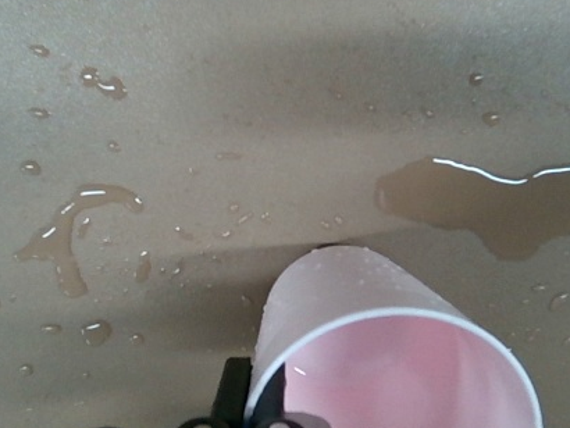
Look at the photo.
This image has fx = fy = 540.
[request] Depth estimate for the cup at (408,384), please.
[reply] Close to 19.9 cm.
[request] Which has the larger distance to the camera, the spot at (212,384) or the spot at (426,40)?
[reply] The spot at (212,384) is the farther one.
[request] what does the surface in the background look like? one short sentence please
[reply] it's a plain grayish-brown surface with liquid spilled on it.
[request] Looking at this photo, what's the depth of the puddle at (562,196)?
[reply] Approximately 20.7 cm.
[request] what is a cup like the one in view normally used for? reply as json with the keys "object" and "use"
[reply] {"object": "cup", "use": "holding drinks"}
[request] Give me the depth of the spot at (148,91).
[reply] 18.6 cm or so.
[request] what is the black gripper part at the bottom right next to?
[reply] the pink cup
